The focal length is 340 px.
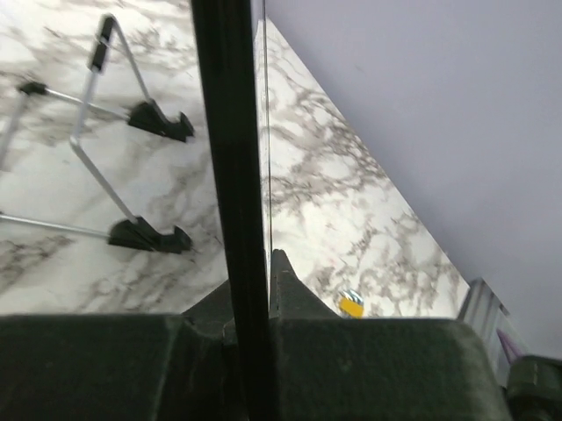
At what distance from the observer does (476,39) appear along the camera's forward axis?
1.807 feet

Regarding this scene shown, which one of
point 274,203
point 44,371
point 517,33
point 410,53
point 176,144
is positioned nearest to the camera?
point 44,371

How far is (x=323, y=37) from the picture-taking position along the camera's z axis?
2.290 ft

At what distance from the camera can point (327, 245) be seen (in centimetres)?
48.2

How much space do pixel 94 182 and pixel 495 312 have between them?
720mm

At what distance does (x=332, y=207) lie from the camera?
1.744ft

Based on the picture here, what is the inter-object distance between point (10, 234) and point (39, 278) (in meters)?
0.04

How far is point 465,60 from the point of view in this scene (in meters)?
0.57

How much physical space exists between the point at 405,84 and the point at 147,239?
549 mm

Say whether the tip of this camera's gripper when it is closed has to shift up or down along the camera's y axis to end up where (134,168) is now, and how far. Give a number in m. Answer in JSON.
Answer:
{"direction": "up", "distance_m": 0.067}

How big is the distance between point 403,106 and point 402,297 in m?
0.36

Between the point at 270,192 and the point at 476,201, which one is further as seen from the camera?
the point at 476,201

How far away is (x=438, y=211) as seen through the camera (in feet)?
2.25

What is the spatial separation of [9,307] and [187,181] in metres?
0.20

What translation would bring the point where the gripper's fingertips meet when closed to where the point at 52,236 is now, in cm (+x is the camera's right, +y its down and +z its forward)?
(-18.7, -0.1, 13.6)

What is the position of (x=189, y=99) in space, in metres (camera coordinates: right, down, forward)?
(-0.127, -0.155, 0.462)

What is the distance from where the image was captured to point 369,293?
48.5 centimetres

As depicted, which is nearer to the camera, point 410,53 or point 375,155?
point 410,53

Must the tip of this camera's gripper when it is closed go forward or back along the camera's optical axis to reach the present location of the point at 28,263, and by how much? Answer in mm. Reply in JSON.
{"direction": "forward", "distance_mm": 117}

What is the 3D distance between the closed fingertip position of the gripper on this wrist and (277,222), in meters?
0.30

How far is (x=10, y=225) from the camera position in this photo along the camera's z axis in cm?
27.2

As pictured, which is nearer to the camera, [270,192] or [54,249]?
[54,249]

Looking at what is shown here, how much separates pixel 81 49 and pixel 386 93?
1.686 ft

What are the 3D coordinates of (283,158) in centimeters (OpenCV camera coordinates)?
(0.0, -8.5, 51.9)

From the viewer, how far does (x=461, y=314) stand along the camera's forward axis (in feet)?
1.97

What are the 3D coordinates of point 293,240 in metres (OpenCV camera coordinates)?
(0.013, 0.034, 0.449)

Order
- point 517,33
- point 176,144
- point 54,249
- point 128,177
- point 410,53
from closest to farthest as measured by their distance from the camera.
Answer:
point 54,249, point 128,177, point 176,144, point 517,33, point 410,53
